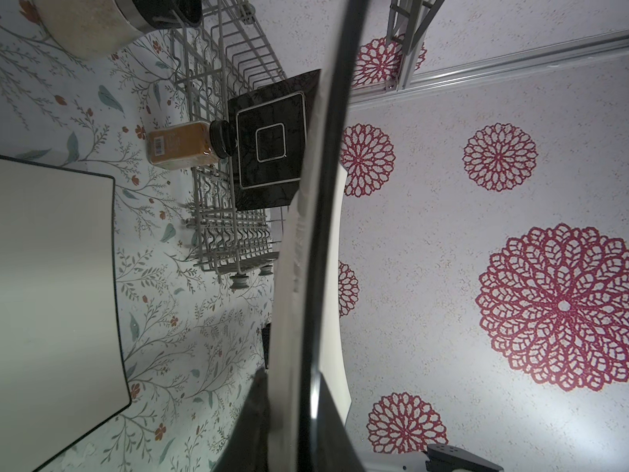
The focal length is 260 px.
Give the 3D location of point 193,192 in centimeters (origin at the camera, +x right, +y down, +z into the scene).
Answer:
(-20.1, -6.7, 41.8)

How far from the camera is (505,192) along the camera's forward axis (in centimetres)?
76.2

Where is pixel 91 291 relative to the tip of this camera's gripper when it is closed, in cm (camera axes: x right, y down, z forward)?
(-20.8, 0.1, 14.4)

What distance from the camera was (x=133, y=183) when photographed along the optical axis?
11.77 inches

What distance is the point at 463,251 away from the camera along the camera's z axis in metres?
0.775

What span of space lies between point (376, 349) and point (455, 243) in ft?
1.198

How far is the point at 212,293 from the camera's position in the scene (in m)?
0.456

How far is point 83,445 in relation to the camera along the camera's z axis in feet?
0.741

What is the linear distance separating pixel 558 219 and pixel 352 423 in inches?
30.32

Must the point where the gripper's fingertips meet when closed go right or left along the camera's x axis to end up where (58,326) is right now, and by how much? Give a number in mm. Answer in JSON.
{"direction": "left", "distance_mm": 212}

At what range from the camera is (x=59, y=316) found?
0.210 meters

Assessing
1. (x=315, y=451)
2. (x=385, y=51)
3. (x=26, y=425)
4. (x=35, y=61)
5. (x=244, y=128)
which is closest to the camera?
(x=315, y=451)

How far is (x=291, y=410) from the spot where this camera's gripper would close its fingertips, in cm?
2.7

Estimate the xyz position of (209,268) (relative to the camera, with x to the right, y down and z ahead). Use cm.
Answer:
(-18.4, 5.2, 44.1)

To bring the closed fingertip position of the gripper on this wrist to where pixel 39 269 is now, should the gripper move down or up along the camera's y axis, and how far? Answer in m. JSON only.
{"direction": "up", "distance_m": 0.024}

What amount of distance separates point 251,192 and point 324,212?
460mm

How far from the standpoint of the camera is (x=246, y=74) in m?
0.640

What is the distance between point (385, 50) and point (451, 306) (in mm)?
654

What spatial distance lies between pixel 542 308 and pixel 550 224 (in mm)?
204

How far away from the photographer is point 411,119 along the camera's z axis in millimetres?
801

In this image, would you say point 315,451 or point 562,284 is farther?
point 562,284

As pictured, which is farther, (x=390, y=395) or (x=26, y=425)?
(x=390, y=395)

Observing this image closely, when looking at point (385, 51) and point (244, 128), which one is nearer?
point (244, 128)

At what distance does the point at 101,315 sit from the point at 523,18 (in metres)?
0.917

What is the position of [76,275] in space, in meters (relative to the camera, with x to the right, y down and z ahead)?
(-0.222, 0.034, 0.225)

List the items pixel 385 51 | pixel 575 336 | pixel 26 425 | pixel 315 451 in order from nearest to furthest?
pixel 315 451 < pixel 26 425 < pixel 385 51 < pixel 575 336

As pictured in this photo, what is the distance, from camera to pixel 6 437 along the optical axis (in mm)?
171
